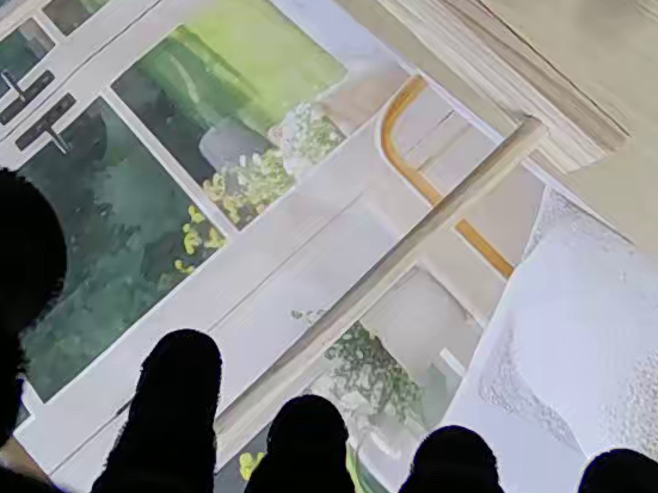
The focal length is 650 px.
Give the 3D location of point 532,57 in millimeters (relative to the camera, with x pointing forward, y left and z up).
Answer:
(306, -90, 86)

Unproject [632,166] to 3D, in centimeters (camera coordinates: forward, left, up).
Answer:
(31.9, -13.6, 3.8)

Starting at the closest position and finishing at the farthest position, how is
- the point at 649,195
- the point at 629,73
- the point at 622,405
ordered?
the point at 629,73, the point at 649,195, the point at 622,405

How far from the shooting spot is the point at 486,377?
524 millimetres

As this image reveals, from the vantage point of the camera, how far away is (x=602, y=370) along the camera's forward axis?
50.9 centimetres

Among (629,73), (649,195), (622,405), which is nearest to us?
(629,73)

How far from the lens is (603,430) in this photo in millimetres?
504

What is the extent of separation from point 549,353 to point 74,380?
38.5cm

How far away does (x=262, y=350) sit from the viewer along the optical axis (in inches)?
21.52

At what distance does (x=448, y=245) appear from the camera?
21.87 inches

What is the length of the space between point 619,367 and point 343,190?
0.242 meters

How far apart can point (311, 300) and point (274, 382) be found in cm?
16.4

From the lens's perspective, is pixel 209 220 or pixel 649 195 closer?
pixel 649 195

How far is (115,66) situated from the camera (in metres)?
0.622

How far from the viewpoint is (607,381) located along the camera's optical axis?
0.508 meters

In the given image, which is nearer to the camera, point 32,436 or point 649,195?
point 649,195

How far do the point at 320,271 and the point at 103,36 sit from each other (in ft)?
1.090

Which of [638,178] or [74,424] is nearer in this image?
[638,178]

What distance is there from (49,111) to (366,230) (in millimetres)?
338

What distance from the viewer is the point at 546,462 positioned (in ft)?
1.667

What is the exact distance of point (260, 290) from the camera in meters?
0.558

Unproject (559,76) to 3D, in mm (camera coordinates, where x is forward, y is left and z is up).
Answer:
(300, -100, 75)

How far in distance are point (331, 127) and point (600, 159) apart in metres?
0.291
